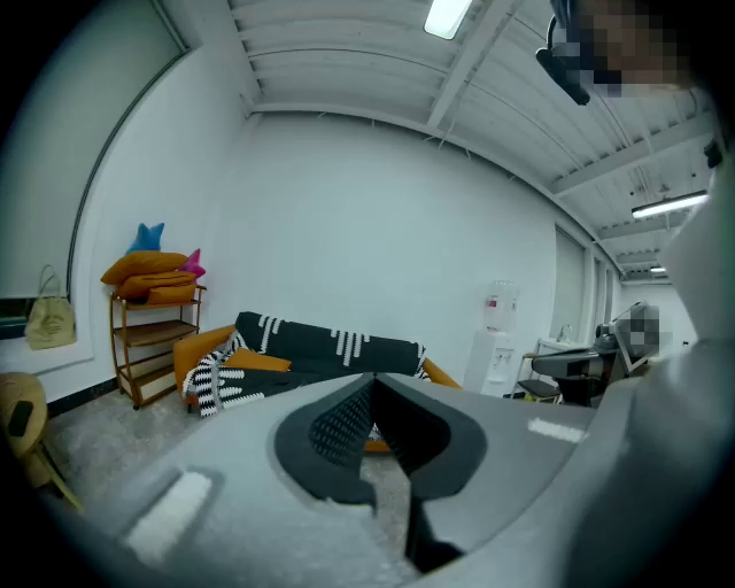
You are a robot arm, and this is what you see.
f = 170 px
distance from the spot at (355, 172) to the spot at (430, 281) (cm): 119
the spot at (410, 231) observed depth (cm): 144
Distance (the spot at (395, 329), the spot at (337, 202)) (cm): 118
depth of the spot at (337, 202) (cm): 137
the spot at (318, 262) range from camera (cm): 135
